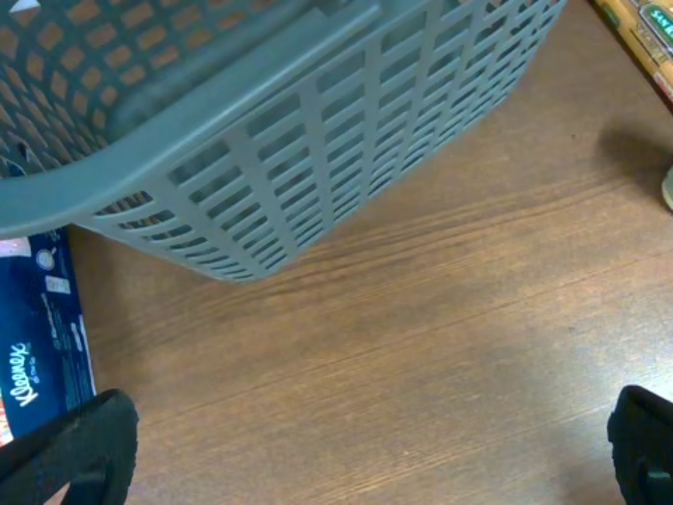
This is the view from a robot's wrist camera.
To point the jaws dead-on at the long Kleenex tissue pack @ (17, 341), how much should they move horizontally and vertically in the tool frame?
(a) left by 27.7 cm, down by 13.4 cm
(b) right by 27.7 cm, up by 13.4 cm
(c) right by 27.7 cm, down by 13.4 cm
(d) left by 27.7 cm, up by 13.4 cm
(a) left by 27.7 cm, down by 13.4 cm
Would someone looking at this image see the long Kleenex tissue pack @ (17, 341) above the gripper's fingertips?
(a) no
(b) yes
(b) yes
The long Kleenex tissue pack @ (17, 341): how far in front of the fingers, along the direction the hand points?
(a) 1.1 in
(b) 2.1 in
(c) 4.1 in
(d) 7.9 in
(d) 7.9 in
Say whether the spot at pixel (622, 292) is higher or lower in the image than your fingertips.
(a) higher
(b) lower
(a) higher
